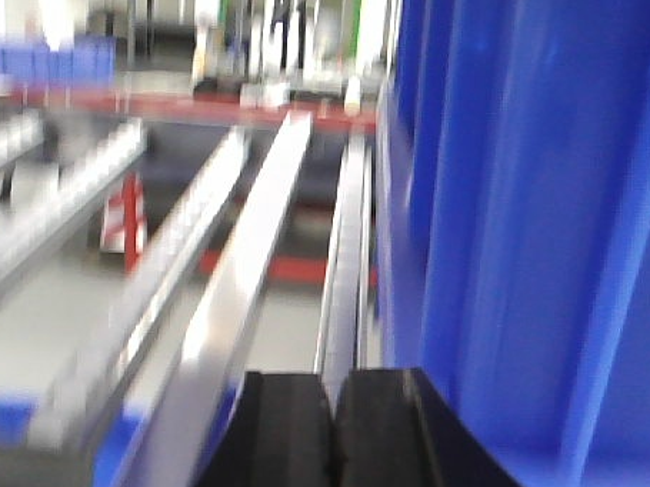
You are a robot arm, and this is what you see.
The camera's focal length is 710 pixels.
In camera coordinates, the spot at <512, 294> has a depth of 18.2 centimetres.
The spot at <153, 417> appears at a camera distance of 36.6 centimetres.
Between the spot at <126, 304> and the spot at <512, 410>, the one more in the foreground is the spot at <512, 410>.
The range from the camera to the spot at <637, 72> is 15.6 centimetres.
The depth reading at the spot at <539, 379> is 19.3 centimetres.
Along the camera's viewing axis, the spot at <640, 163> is 15.9 centimetres out.
